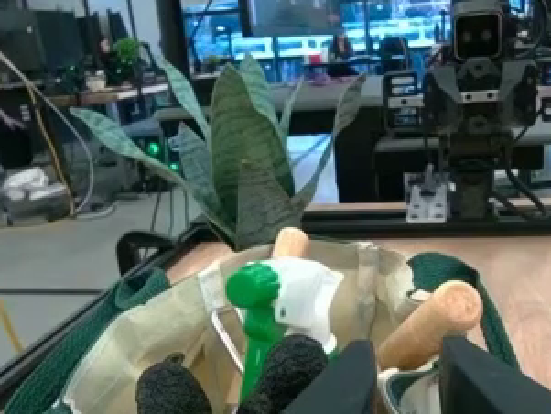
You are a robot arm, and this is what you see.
further back: the point at 504,295 or the point at 83,22 ... the point at 83,22
the point at 99,2/the point at 469,33 closer to camera ... the point at 469,33
deeper object, the point at 542,326 vs the point at 17,279 ... the point at 17,279
the point at 350,372 distance from lens ... 9 centimeters
distance from the point at 504,295 to the point at 17,279 ... 308 centimeters
the point at 350,372 distance from the point at 542,326 ... 43 centimeters
